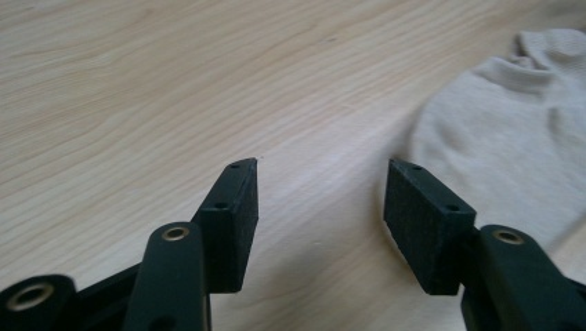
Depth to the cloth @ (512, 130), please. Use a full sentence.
Seen from the camera, the cloth @ (512, 130) lies at a depth of 0.162 meters.
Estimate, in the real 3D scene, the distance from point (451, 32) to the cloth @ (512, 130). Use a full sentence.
Measured point to point, point (451, 32) and the cloth @ (512, 130) are 0.096 meters apart.
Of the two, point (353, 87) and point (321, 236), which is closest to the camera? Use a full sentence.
In the comparison between point (353, 87) and point (321, 236), the closer to the camera is point (321, 236).
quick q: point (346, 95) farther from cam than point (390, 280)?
yes
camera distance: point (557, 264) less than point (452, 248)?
no
